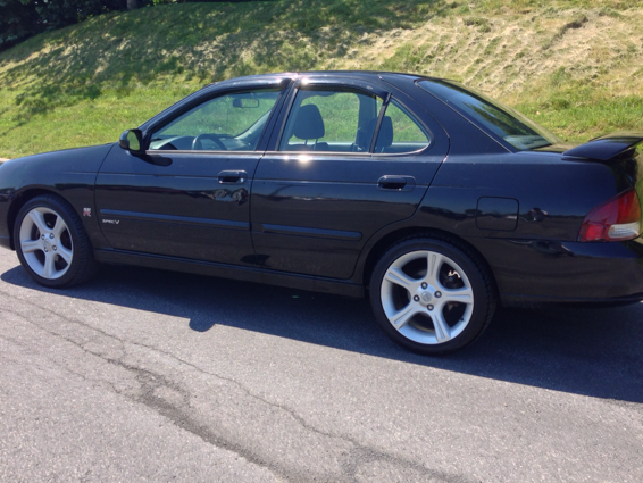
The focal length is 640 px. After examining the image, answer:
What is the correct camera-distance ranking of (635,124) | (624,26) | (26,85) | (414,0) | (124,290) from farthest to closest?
1. (26,85)
2. (414,0)
3. (624,26)
4. (635,124)
5. (124,290)

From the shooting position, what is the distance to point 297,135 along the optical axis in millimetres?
4182

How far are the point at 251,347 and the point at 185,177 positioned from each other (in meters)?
1.27

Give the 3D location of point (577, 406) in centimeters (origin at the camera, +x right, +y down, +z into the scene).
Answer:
(127, 82, 315)

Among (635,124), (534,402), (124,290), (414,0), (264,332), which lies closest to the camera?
(534,402)

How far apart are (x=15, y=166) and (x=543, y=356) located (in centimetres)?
422

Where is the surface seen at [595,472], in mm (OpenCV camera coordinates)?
(1129, 949, 2625)

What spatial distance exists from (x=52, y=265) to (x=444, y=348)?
3134 mm

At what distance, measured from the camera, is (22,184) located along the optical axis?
500cm

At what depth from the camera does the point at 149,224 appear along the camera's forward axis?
4.54m

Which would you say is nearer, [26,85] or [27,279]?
[27,279]

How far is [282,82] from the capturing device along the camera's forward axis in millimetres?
4289

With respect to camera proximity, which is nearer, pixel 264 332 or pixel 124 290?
pixel 264 332

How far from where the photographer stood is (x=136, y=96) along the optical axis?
55.5 ft

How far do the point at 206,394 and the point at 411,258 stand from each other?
1387 millimetres

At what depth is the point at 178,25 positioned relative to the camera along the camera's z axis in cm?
2139

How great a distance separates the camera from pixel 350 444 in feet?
9.35

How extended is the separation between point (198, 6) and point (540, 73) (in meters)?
15.1

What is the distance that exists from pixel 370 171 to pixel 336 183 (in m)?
0.22

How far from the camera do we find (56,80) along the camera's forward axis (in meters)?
20.6

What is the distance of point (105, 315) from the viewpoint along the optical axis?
4448 millimetres

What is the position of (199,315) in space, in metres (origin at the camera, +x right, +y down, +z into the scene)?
(-0.85, 0.52, 4.46)

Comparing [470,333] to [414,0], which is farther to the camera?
[414,0]
